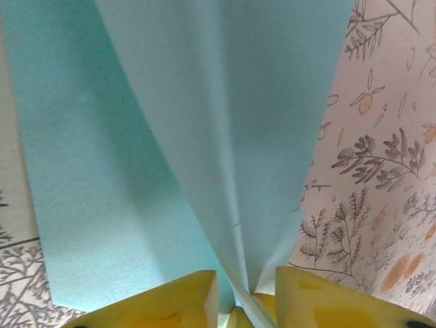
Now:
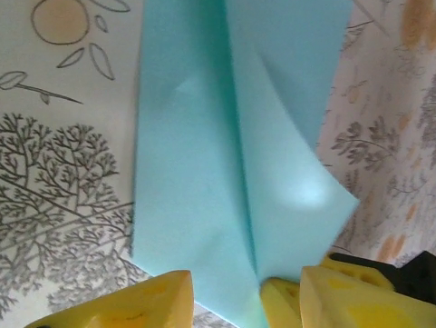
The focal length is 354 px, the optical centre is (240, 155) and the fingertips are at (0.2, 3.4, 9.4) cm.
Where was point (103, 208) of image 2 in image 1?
out of view
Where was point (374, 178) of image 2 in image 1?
[388, 197]
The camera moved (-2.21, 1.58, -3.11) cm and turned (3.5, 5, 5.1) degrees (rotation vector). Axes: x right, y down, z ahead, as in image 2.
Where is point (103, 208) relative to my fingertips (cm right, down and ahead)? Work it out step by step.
In image 1: out of view, so can't triangulate
Estimated depth ≈ 10.5 cm
Right of the camera = (x - centre x) × depth / focal length = (103 - 240) × 10.5 / 354 = -4.1 cm
Down from the camera = (y - centre y) × depth / focal length = (208 - 155) × 10.5 / 354 = 1.6 cm
Offset = (right, down, depth) - fingertips = (-4.1, 1.6, 10.5) - (0.2, 3.4, 9.4) = (-4.3, -1.8, 1.1) cm
Between the fingers? no
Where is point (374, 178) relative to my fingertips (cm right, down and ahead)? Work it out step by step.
In image 1: (388, 197)
Lens distortion: small
With the camera's turn undone = (388, 197) rotated by (-3.5, -5, -5.1) degrees = (358, 206)
Shift in y = 206 - 178 = 28 px
Pixels from centre = 206 - 155 = 51 px
Depth = (focal length × move down - pixels from centre × move ahead) / shift = (354 × 1.58 - 51 × (-3.11)) / 28 = (559.32 - (-158.61)) / 28 = 717.93 / 28 = 25.6 cm
Right of the camera = (x - centre x) × depth / focal length = (374 - 240) × 25.6 / 354 = 9.7 cm
Down from the camera = (y - centre y) × depth / focal length = (178 - 155) × 25.6 / 354 = 1.7 cm
Offset = (right, down, depth) - fingertips = (9.7, 1.7, 25.6) - (0.2, 3.4, 9.4) = (9.5, -1.7, 16.2) cm
Between the fingers? no
